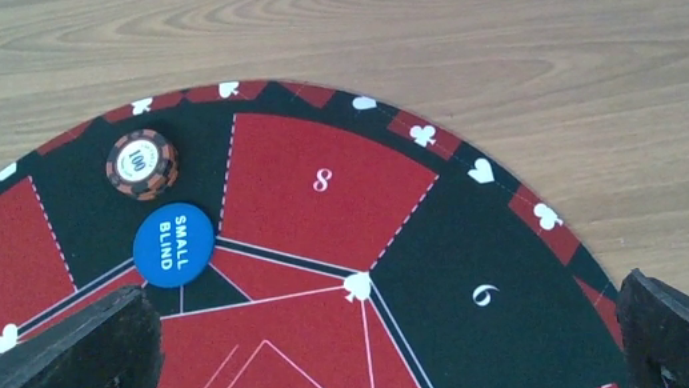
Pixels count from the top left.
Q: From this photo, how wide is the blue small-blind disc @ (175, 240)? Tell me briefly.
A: To fit around the blue small-blind disc @ (175, 240), the fingers should spread 1.9 in.
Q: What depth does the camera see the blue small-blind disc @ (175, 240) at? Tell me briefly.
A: From the lens, the blue small-blind disc @ (175, 240) is about 11.8 in away.
